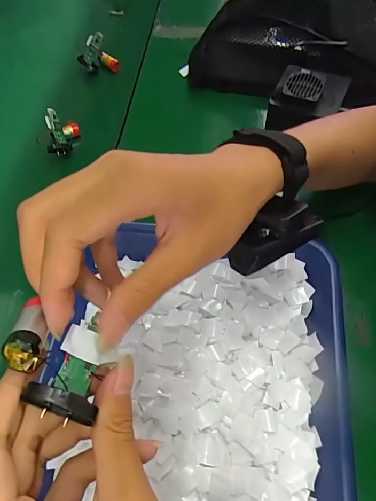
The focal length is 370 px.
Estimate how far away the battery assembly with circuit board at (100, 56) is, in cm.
52.9
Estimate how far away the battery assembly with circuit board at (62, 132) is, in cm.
45.7
